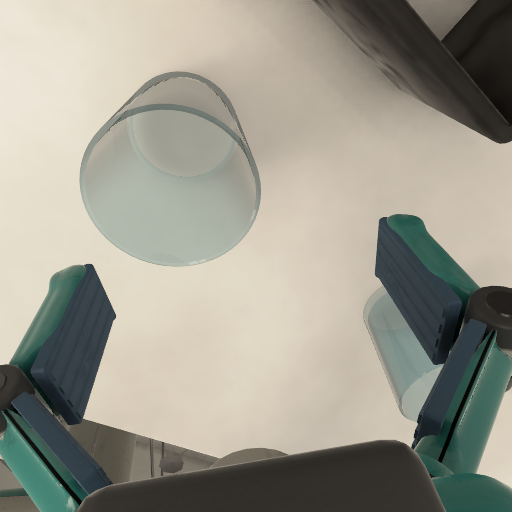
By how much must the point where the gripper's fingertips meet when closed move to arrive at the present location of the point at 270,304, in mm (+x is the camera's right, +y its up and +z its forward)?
(18, -38, 196)

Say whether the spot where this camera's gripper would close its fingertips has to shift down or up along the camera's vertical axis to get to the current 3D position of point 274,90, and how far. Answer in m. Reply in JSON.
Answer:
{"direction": "up", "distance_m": 0.104}

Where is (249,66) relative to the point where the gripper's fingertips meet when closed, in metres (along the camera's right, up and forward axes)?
(0.001, 0.114, 0.087)

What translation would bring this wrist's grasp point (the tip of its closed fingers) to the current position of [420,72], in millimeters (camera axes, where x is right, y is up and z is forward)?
(72, 79, 21)

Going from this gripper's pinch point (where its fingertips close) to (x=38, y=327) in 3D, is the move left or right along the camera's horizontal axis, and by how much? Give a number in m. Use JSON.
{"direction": "left", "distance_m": 0.054}

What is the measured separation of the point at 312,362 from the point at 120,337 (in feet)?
0.605

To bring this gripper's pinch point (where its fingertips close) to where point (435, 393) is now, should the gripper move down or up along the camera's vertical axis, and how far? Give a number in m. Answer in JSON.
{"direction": "down", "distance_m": 0.023}

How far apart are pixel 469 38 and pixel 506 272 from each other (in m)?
0.216

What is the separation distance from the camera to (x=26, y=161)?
0.793 ft

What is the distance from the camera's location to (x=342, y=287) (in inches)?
12.99

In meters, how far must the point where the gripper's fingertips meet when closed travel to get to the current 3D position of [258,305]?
0.200

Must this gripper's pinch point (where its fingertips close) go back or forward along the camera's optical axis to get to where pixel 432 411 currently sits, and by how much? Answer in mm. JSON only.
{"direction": "back", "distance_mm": 64}

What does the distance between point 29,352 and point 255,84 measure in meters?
0.192

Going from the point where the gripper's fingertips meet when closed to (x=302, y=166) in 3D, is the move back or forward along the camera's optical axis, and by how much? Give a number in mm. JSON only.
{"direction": "forward", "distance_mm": 126}

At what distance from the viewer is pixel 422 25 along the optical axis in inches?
5.17

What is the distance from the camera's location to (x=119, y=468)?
836 mm

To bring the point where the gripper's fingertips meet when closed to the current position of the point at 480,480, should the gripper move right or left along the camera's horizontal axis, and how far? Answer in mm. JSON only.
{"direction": "right", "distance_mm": 35}

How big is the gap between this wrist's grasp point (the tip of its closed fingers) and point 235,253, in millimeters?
162

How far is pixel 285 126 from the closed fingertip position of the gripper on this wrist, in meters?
0.142

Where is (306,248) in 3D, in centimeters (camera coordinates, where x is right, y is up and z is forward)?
(4.0, 0.6, 30.2)
